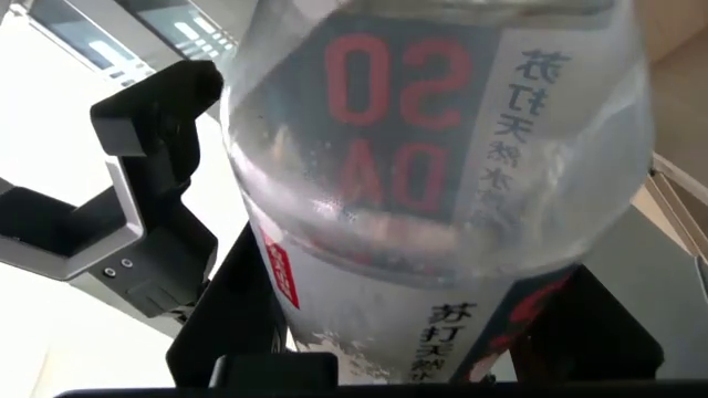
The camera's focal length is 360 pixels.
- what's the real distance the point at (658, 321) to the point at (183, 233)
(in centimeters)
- 136.3 centimeters
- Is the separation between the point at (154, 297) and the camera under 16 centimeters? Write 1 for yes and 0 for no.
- 0
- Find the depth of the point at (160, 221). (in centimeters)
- 23.2 centimeters
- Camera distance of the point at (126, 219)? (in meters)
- 0.224 meters
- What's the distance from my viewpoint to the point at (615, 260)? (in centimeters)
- 125.9 centimeters
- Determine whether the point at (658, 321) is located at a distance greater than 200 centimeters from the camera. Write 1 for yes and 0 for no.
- 0
